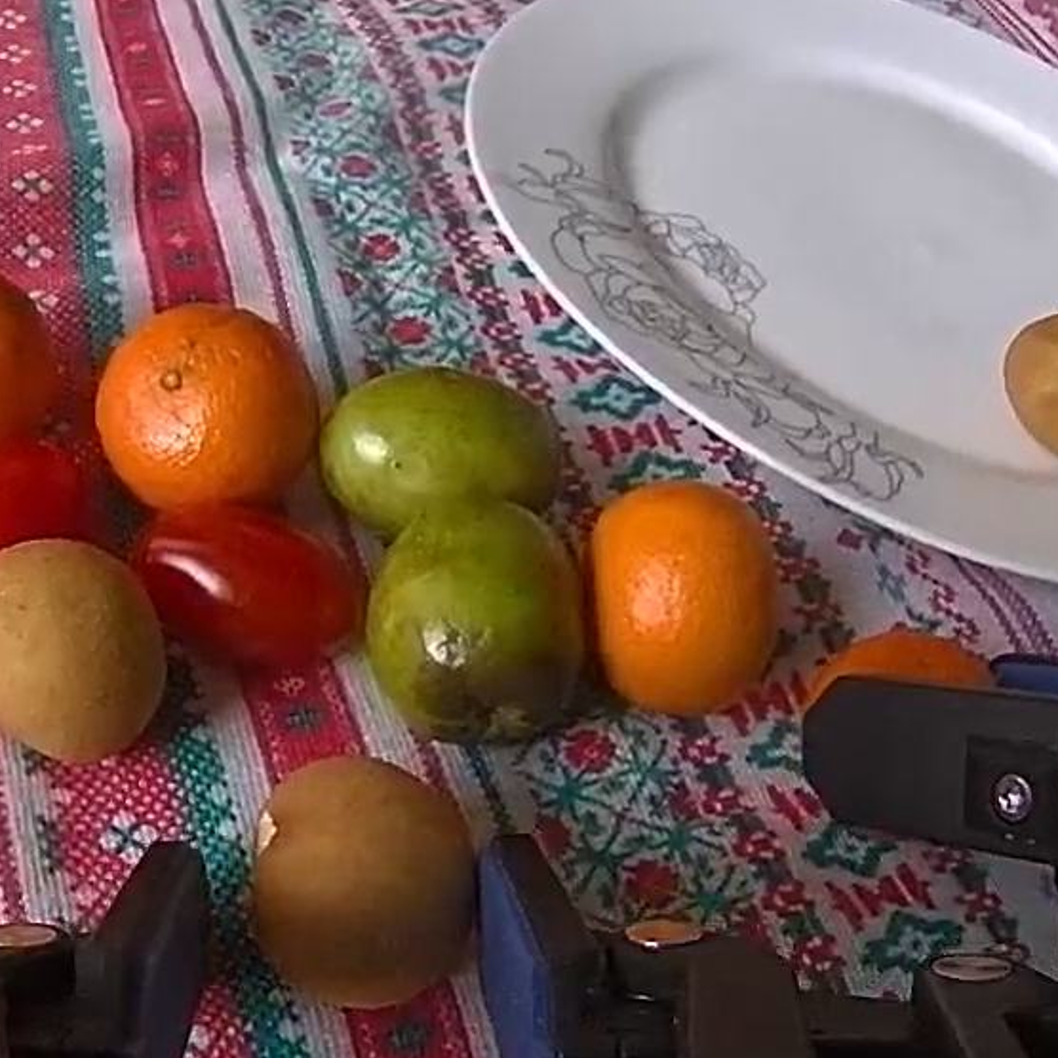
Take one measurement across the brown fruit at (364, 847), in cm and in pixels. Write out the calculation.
True span ~ 2.9 cm
Endpoints: (355, 1010), (369, 759)
Apparent span = sqrt((369 - 355)**2 + (1010 - 759)**2) = 251 px
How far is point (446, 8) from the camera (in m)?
0.318
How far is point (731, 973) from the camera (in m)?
0.098
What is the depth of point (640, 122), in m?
0.295
